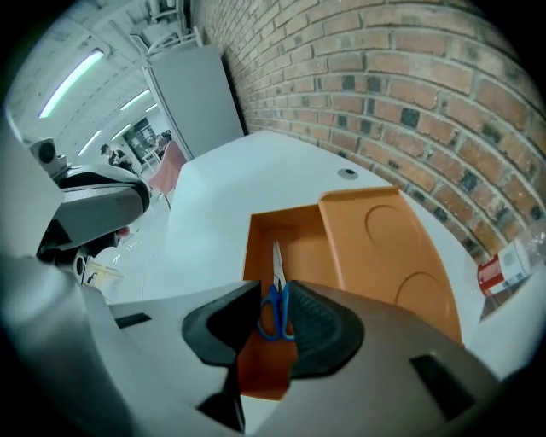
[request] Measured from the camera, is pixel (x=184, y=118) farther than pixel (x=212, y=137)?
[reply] no
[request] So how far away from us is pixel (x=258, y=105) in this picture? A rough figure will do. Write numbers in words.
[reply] sixty-nine centimetres
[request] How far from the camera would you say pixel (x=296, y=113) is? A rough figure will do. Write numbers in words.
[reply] forty-eight centimetres
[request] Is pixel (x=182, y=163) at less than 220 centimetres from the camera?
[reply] yes
